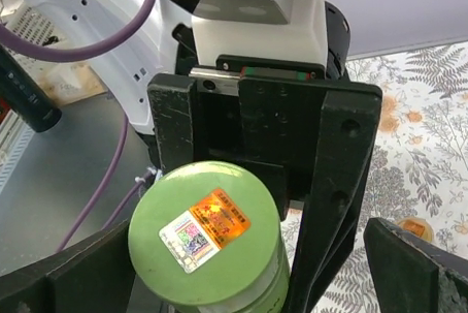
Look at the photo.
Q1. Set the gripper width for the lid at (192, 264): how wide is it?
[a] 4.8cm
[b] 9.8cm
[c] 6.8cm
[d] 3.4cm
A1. [a] 4.8cm

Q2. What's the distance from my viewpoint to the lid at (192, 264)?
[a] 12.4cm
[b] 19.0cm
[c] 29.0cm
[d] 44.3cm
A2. [a] 12.4cm

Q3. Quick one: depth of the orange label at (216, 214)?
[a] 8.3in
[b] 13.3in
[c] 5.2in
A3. [c] 5.2in

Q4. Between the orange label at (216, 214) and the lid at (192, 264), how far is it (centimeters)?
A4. 1.8cm

